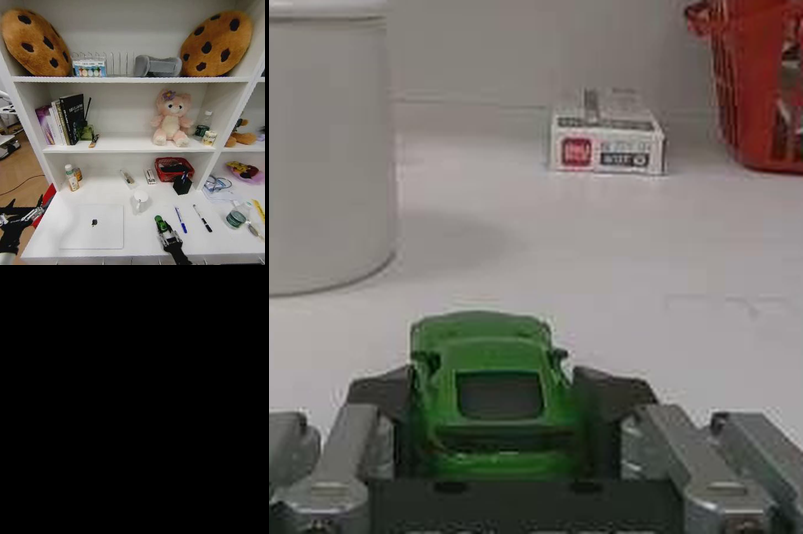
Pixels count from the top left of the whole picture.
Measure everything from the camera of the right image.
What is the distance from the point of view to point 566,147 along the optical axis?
475 millimetres

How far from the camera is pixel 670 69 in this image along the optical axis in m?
0.625

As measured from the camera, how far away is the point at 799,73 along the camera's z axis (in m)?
0.468

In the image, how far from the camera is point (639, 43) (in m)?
0.621

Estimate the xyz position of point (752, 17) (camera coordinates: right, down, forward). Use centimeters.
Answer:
(10.8, -12.5, 46.3)

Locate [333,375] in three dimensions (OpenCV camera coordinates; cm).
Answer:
(-5.5, 2.9, 25.0)

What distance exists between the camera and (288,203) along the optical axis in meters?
0.290

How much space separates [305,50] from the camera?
0.909 ft

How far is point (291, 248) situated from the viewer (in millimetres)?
295

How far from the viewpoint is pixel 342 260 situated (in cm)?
30.8

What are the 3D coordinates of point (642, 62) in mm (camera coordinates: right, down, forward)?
(71, -139, 626)

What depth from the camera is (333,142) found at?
293 mm
